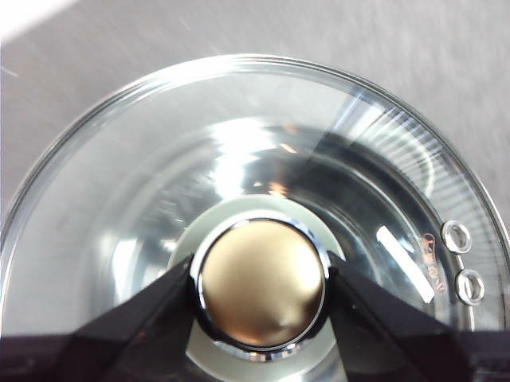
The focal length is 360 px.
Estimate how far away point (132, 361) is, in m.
0.076
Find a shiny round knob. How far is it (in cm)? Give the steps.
Location: (263, 274)
Edges: (262, 220), (262, 347)
Size in the image = 347 - 220 = 127 px
Physical size ≈ 3.6 cm
Depth = focal length * physical size / size in the image = 360 * 3.6 / 127 = 10.2 cm
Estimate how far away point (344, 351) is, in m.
0.106
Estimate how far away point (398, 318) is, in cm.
8.4
